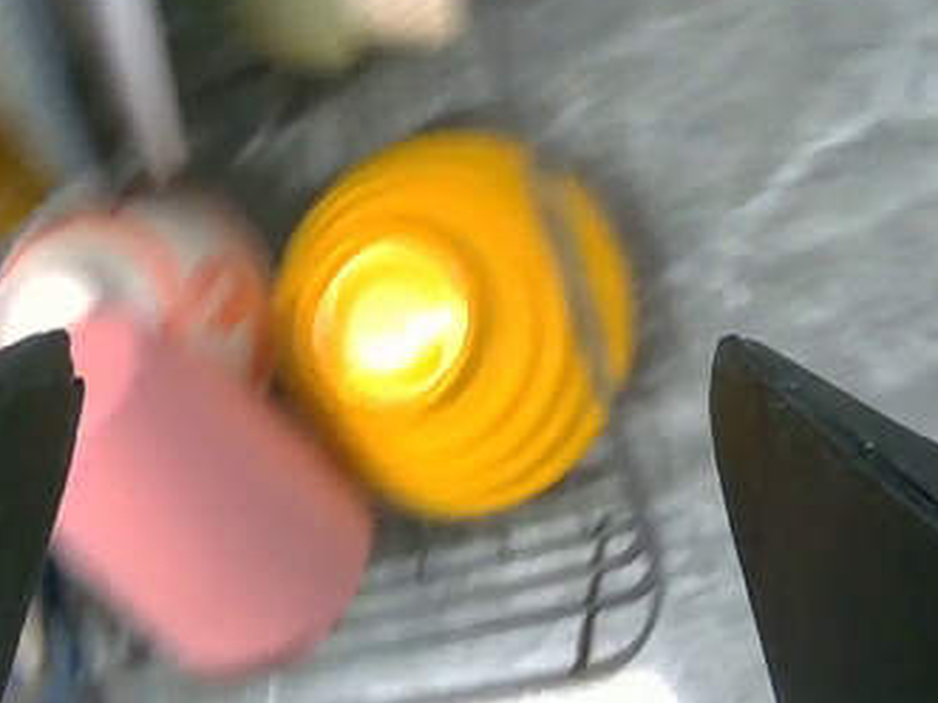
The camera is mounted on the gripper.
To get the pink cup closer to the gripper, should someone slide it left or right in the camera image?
right
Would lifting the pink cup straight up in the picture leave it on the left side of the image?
yes
